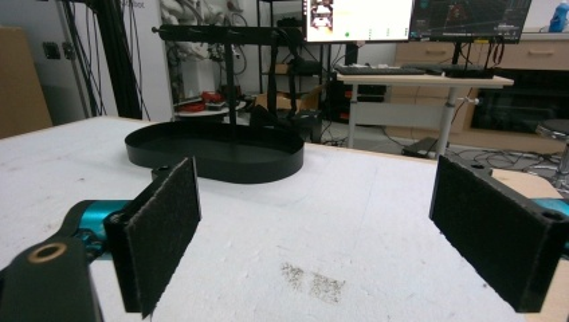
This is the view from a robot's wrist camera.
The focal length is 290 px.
I need to know if the surface at (501, 113) is closer than 100 centimeters to the camera.
(1) No
(2) Yes

(1) No

Given the surface at (407, 102) and the surface at (261, 67), return the one closer to the camera.
(1) the surface at (407, 102)
(2) the surface at (261, 67)

(1) the surface at (407, 102)

camera to the surface at (20, 238) distance pls
(1) 71 centimeters
(2) 44 centimeters
(3) 28 centimeters
(4) 17 centimeters

(3) 28 centimeters

Find the depth of the surface at (537, 63).
(1) 204 centimeters
(2) 909 centimeters
(3) 431 centimeters
(4) 97 centimeters

(1) 204 centimeters

